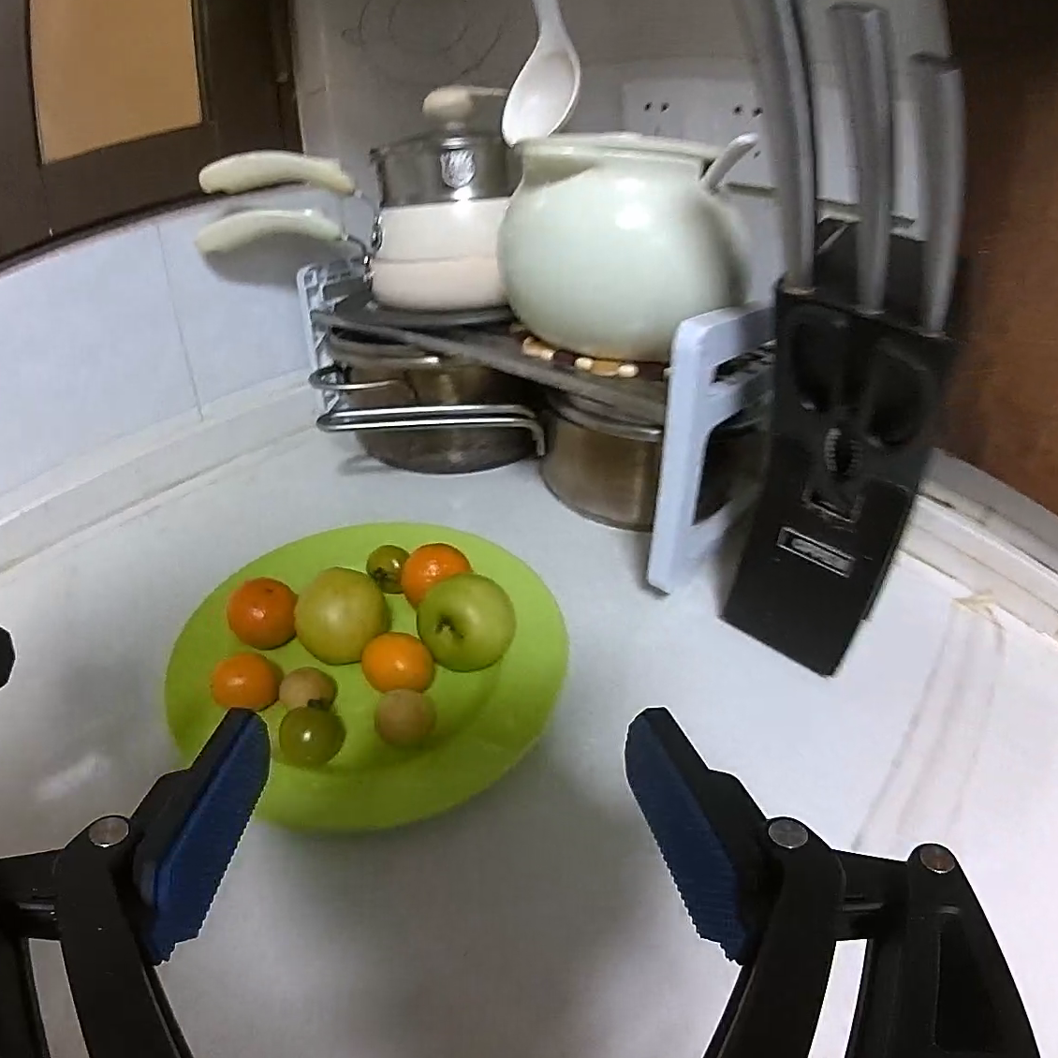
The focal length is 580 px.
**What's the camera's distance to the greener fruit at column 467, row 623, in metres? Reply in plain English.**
The greener fruit at column 467, row 623 sits 0.278 m from the camera.

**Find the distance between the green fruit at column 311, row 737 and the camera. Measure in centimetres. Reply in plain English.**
The depth of the green fruit at column 311, row 737 is 24.9 cm.

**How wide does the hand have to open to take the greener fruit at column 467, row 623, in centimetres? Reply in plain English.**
The physical width of the greener fruit at column 467, row 623 comes out to 4.7 cm.

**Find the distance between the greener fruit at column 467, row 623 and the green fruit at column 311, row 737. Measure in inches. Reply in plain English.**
The straight-line distance between the greener fruit at column 467, row 623 and the green fruit at column 311, row 737 is 3.6 in.

